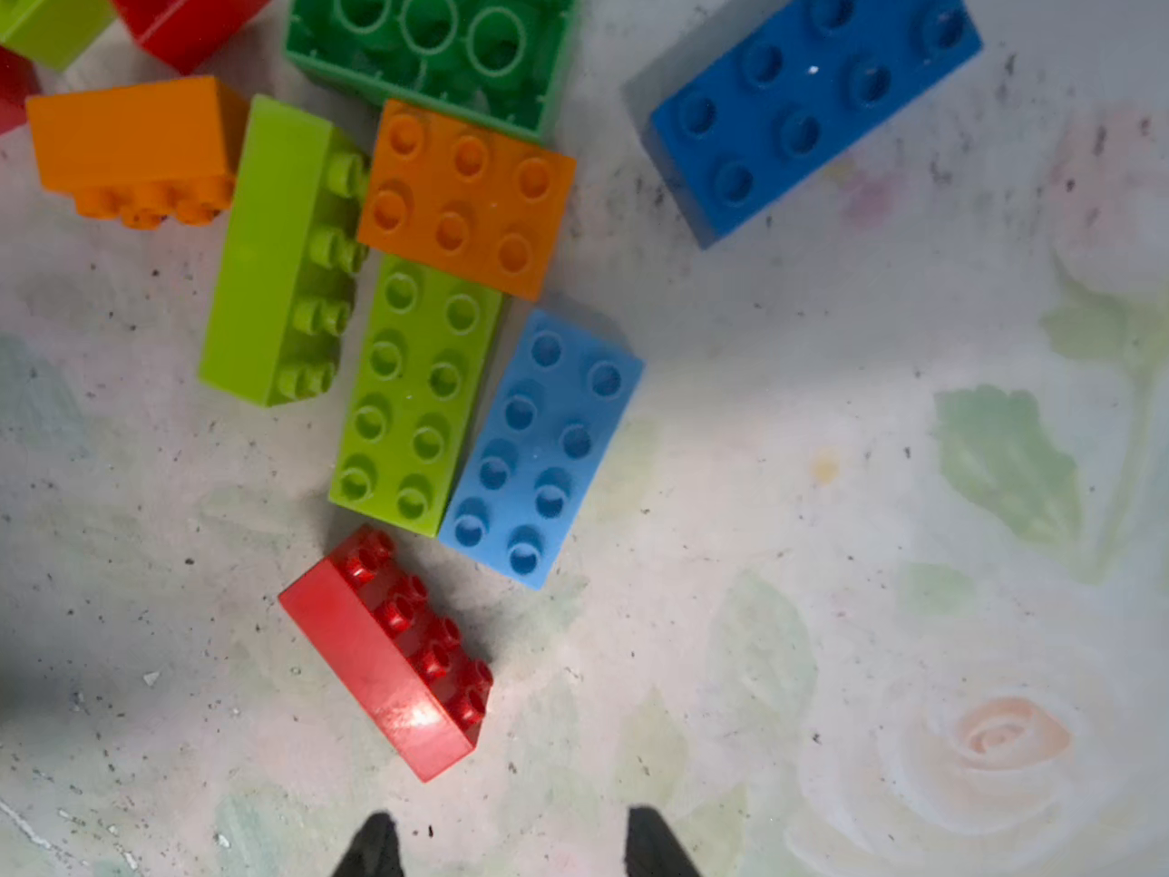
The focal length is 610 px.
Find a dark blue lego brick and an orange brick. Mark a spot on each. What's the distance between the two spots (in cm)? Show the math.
Dark blue lego brick: pixel (873, 34), depth ≈ 13.4 cm
Orange brick: pixel (468, 193), depth ≈ 14.8 cm
Offset in the image plane ≈ 9.3 cm
Depth offset = 14.8 − 13.4 = 1.4 cm
Distance = √(offset in the image plane² + depth offset²) = √(9.3² + 1.4²) = 9.4 cm
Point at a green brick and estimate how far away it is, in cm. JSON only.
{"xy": [432, 20], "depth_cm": 14.3}
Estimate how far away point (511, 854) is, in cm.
21.1
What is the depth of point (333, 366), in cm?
17.6
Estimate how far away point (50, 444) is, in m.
0.20
